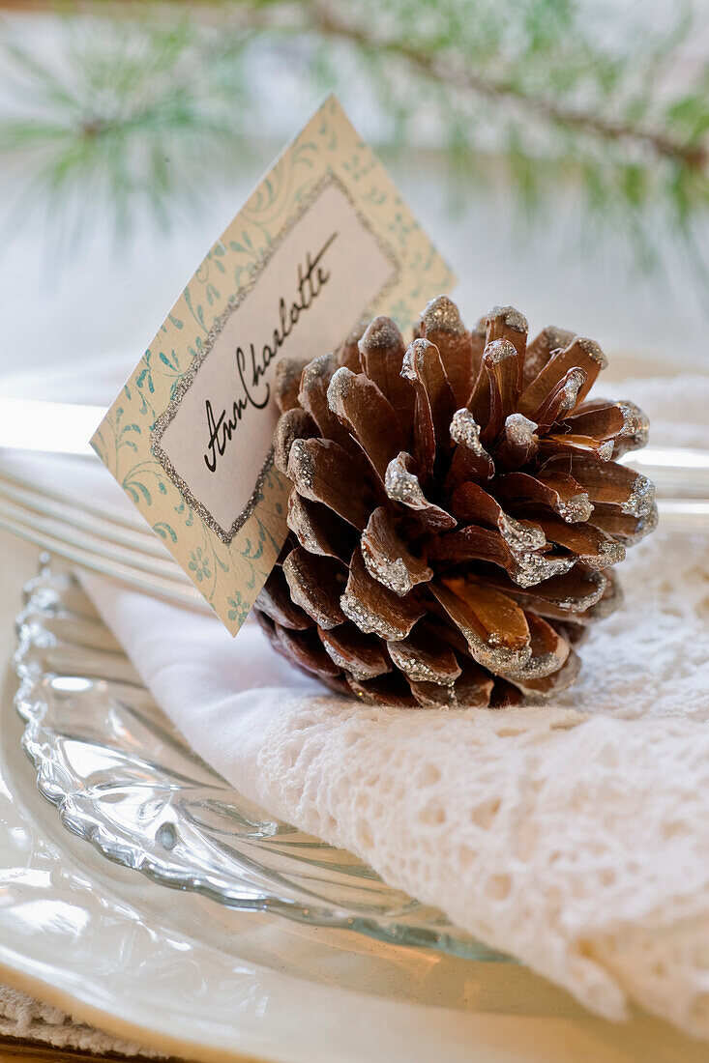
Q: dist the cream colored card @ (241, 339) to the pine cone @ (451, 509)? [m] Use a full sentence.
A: The distance separating the cream colored card @ (241, 339) and the pine cone @ (451, 509) is roughly 0.050 metres.
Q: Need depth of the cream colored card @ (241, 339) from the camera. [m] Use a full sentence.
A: The range from the camera to the cream colored card @ (241, 339) is 0.258 metres.
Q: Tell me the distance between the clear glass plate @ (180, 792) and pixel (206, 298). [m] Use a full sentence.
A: The estimated distance from pixel (206, 298) to the clear glass plate @ (180, 792) is 0.087 metres.
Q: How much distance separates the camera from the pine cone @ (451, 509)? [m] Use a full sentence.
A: The picture puts the pine cone @ (451, 509) at a depth of 0.243 metres.
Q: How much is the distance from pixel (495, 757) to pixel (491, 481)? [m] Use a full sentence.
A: The distance separating pixel (495, 757) and pixel (491, 481) is roughly 0.047 metres.
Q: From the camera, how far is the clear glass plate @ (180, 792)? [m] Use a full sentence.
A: From the lens, the clear glass plate @ (180, 792) is about 0.255 metres away.
